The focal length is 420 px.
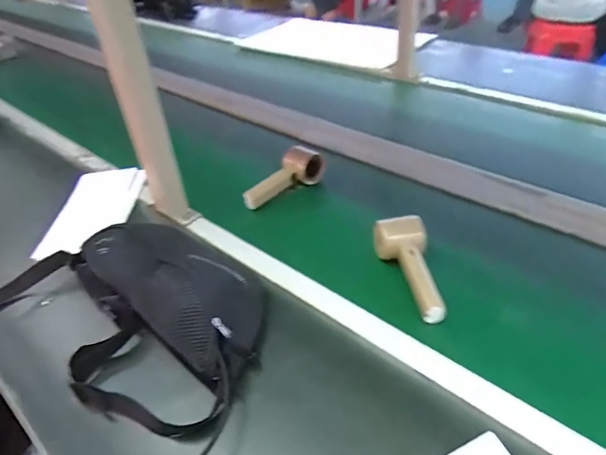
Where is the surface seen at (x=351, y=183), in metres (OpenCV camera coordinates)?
(0.085, -0.078, 0.746)

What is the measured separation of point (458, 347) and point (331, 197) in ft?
1.06

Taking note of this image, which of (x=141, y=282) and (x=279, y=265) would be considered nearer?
(x=141, y=282)

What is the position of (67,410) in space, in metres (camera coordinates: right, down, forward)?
(-0.273, 0.212, 0.487)

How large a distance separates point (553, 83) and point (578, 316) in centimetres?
82.7

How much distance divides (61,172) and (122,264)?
0.53 m

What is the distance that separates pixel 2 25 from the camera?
1.87 m

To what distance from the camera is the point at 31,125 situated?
98.5 centimetres

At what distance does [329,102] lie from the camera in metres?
1.24

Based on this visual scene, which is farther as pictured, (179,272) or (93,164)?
(93,164)

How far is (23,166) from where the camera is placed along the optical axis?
3.330ft

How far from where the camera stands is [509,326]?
56.1 centimetres

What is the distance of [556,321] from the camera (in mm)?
550

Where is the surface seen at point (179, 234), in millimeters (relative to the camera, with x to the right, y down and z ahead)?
(-169, 10, 574)

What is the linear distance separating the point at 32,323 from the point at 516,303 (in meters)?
0.65

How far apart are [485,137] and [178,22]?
4.137 feet

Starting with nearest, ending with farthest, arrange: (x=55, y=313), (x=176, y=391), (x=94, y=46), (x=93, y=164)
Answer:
1. (x=176, y=391)
2. (x=55, y=313)
3. (x=93, y=164)
4. (x=94, y=46)

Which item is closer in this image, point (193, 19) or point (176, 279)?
point (176, 279)

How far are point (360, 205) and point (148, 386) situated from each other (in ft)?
1.41

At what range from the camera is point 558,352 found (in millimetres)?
565

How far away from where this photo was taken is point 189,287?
1.627ft

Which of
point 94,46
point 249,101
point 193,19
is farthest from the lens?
point 193,19

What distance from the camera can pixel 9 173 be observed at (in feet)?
3.40
